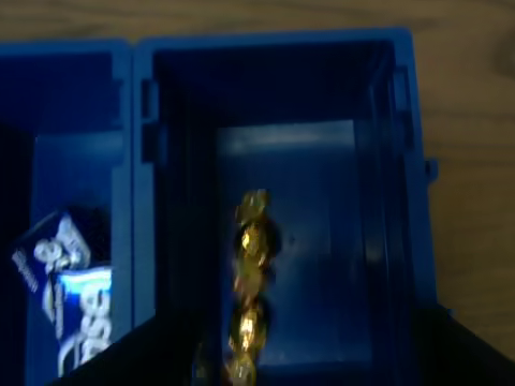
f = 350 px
Seen from the camera, does reaching the blue-and-white wrapped candies located at [69, 295] from its left put the hand between the small gold wrapped candies located at [253, 241] and the blue-and-white wrapped candies located at [69, 295]?
No
If the blue-and-white wrapped candies located at [69, 295] and the small gold wrapped candies located at [253, 241] traded places in a tray, with the small gold wrapped candies located at [253, 241] moving to where the blue-and-white wrapped candies located at [69, 295] is, which way in the image would the small gold wrapped candies located at [253, 241] move, left or right?
Left
Gust hitting the tray located at [401, 236] on its centre-facing side: would it move right or left in the photo?
Right
